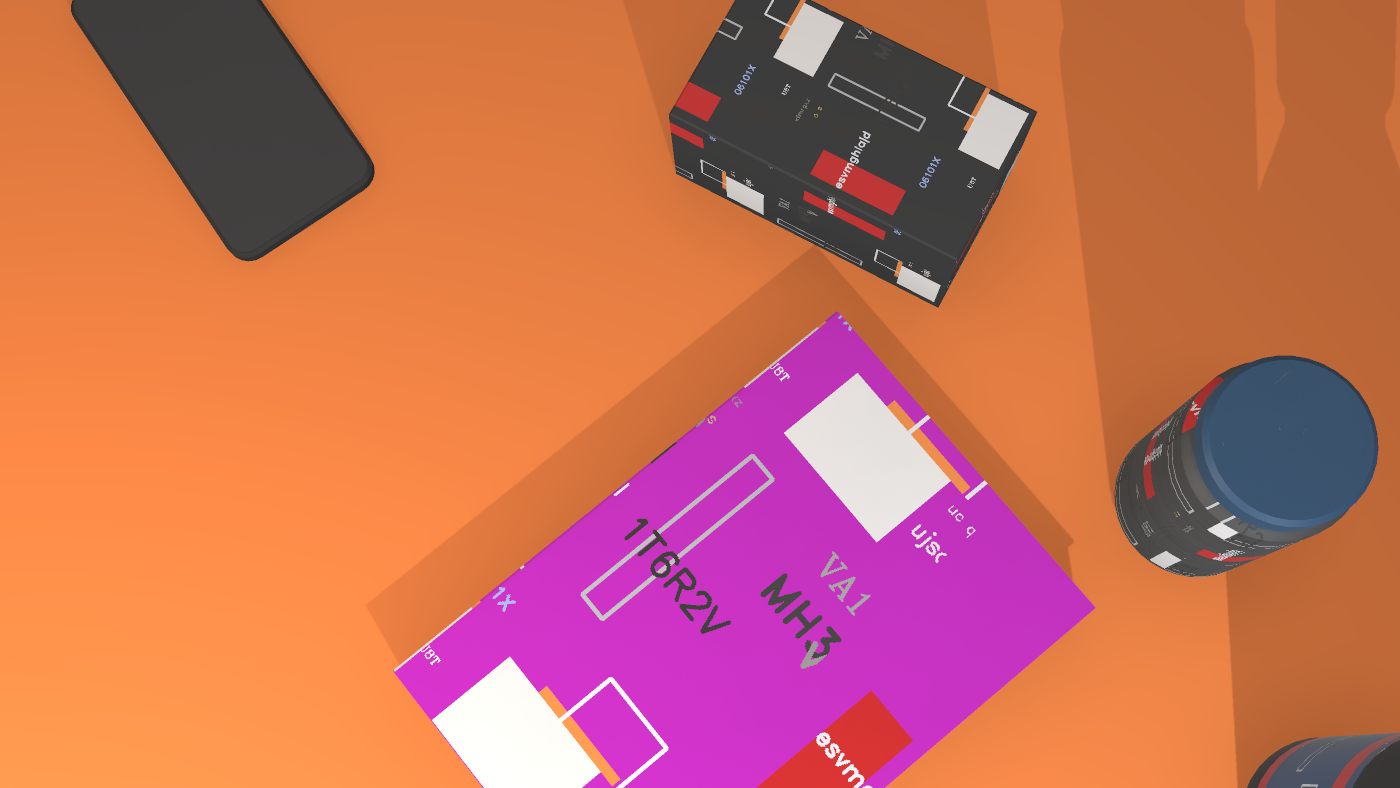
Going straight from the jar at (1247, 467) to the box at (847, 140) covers 19.9 cm.
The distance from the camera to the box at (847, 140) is 67.2 cm.
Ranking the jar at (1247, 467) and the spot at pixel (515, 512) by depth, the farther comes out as the spot at pixel (515, 512).
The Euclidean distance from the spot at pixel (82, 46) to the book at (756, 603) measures 38.5 cm.
